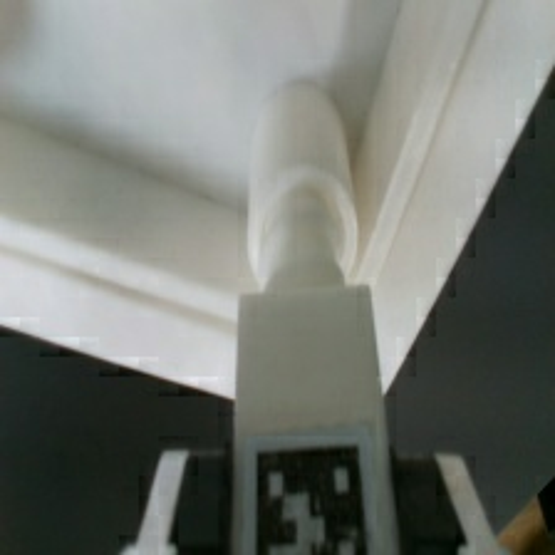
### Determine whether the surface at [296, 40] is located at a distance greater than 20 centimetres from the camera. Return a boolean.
false

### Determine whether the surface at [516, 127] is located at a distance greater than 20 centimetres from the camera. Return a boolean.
false

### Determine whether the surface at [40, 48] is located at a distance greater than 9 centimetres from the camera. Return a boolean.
true

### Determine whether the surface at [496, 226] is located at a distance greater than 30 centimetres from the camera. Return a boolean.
false

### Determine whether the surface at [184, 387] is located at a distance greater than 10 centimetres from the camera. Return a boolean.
true

